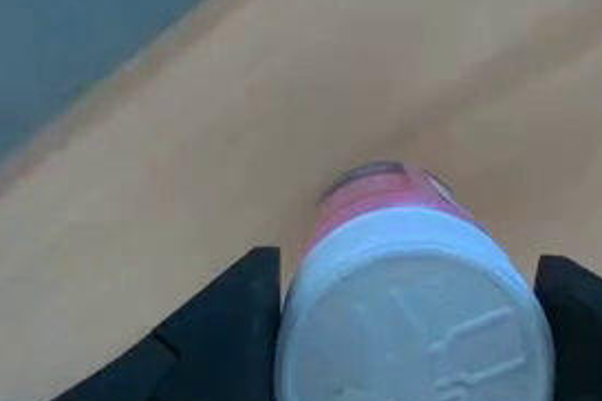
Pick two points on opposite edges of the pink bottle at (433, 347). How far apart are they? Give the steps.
Real span ~ 3.6 cm
Edges: (286, 298), (552, 387)
Apparent span = sqrt((552 - 286)**2 + (387 - 298)**2) = 280 px
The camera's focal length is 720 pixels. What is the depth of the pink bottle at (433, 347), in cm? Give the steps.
Distance = focal length * real span / apparent span = 720 * 3.6 / 280 = 9.3 cm
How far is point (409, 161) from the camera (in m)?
0.18
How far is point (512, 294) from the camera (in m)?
0.09
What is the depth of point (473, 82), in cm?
17.8
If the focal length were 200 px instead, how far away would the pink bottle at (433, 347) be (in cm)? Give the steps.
Distance = focal length * real span / apparent span = 200 * 3.6 / 280 = 2.6 cm
